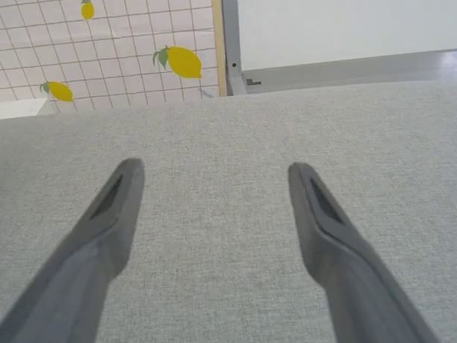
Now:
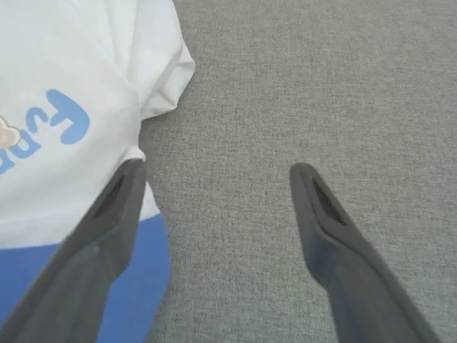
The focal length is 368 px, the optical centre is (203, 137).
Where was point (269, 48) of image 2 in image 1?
[181, 156]
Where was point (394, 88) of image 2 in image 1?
[280, 175]
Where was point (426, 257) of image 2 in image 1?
[307, 306]
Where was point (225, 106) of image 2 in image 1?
[144, 207]
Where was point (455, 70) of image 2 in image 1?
[328, 154]
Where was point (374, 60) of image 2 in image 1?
[265, 155]
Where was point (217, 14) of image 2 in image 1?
[141, 135]
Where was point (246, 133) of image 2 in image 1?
[160, 227]
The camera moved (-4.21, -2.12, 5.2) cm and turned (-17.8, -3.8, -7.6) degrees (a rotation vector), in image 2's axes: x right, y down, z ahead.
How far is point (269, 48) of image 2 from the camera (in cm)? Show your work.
In image 1: (181, 156)
Lens distortion: small
Corrected for the turn = (181, 156) rotated by (17.8, 3.8, 7.6) degrees = (211, 38)
Shift in x = 211 - 269 = -58 px
Pixels from centre = 211 - 203 = 8 px
Depth = (focal length · move right - pixels from centre · move ahead) / shift = (368 · (-4.21) - 8 · 5.2) / (-58) = (-1549.28 - 41.6) / (-58) = -1590.88 / (-58) = 27.4 cm
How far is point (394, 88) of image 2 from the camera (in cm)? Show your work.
In image 1: (280, 175)
Lens distortion: small
Corrected for the turn = (280, 175) rotated by (17.8, 3.8, 7.6) degrees = (309, 71)
Shift in x = 309 - 394 = -85 px
Pixels from centre = 309 - 203 = 106 px
Depth = (focal length · move right - pixels from centre · move ahead) / shift = (368 · (-4.21) - 106 · 5.2) / (-85) = (-1549.28 - 551.2) / (-85) = -2100.48 / (-85) = 24.7 cm
